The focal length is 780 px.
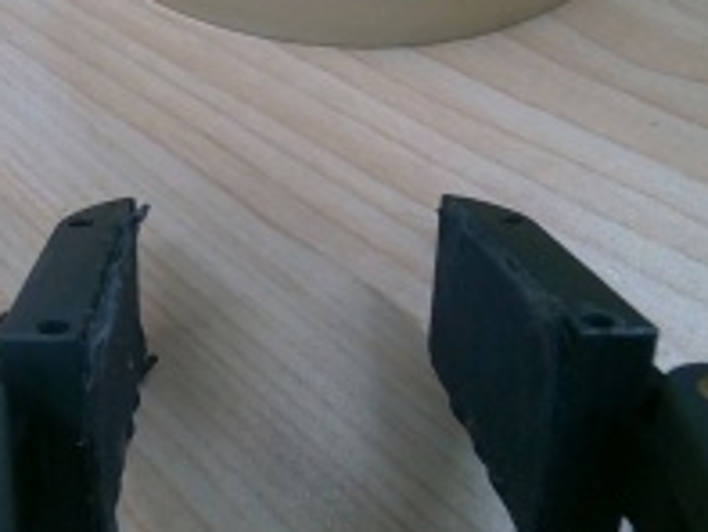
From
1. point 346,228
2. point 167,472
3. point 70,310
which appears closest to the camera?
point 70,310

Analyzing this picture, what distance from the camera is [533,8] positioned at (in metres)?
0.146

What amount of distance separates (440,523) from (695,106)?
8.7cm

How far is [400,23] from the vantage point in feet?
0.447

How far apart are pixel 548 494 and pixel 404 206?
0.200 ft

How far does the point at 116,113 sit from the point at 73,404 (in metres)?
0.076

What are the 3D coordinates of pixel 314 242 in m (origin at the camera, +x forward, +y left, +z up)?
(0.121, 0.006, 0.004)

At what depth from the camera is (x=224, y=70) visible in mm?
135

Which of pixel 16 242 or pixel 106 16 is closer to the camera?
pixel 16 242

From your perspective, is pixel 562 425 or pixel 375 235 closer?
pixel 562 425

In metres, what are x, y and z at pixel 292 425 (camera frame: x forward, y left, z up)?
(0.108, 0.009, -0.021)

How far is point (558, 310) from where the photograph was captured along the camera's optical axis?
0.072 meters

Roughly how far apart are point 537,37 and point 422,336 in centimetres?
6.5

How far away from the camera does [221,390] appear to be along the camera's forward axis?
4.27 inches

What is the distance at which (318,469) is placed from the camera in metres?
0.105

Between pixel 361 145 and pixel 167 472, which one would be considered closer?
pixel 167 472

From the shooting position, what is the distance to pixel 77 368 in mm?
63

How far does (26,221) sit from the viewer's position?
11.6cm

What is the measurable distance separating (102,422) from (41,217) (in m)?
0.059

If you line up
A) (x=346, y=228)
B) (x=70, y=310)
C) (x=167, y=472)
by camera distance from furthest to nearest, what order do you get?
(x=346, y=228) → (x=167, y=472) → (x=70, y=310)

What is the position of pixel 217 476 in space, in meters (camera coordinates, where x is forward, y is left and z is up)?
(0.103, 0.018, -0.027)

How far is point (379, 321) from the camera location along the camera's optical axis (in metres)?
0.117

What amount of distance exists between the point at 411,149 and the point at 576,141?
0.091 feet
